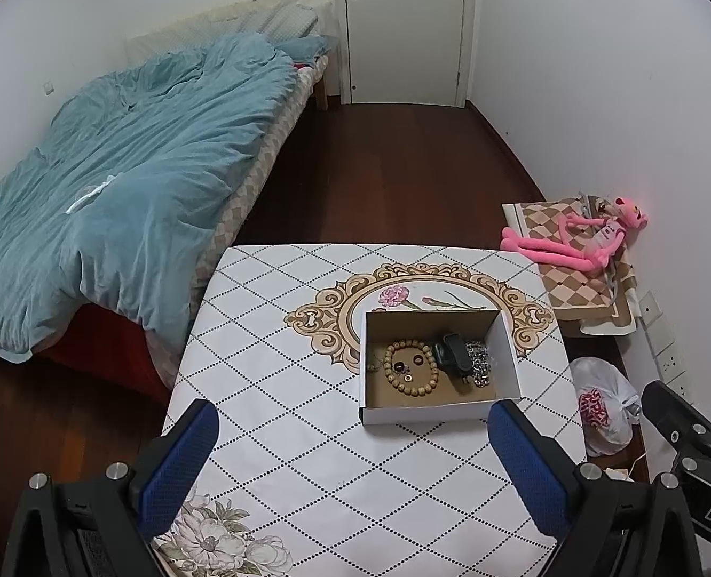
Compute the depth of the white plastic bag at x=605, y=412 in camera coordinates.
0.582 m
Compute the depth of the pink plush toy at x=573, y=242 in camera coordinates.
0.881 m
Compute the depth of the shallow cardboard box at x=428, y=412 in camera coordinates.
0.327 m
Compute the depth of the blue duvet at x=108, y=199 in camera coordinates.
0.414 m
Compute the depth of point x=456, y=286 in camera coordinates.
0.503 m
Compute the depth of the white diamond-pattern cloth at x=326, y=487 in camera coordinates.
0.323 m
